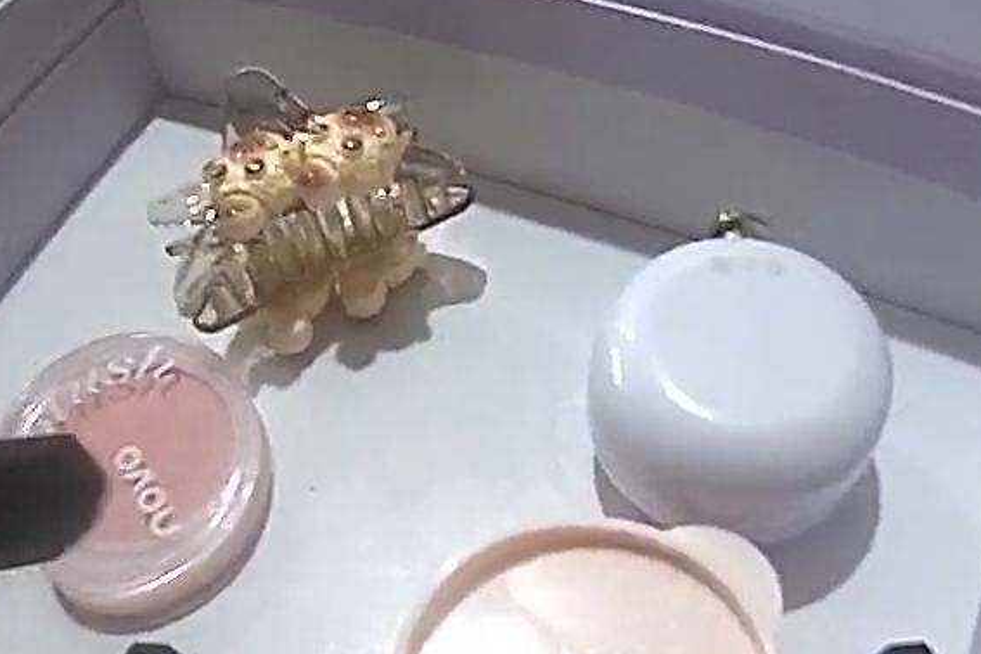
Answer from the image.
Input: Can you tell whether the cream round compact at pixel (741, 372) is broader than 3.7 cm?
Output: Yes
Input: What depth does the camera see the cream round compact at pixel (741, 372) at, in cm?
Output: Around 16.0 cm
